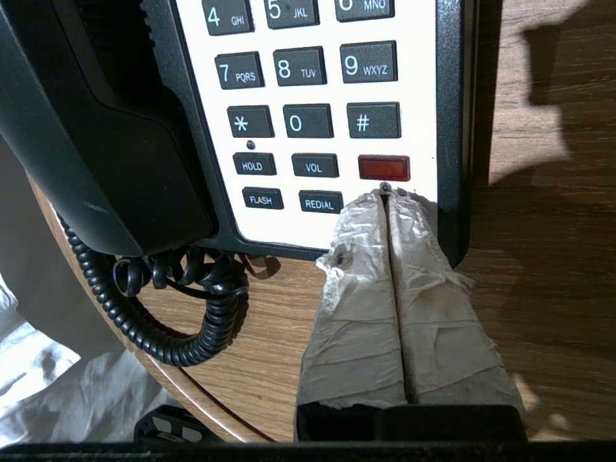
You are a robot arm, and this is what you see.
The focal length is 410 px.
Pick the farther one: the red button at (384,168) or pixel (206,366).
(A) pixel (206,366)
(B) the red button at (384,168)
A
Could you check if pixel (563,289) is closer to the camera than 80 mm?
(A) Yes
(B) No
B
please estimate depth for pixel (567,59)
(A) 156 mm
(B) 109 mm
B
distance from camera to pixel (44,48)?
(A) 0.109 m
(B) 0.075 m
A
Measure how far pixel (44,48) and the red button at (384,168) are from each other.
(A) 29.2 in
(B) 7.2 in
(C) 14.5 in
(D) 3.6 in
D
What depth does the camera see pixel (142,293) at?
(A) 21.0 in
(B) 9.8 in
B
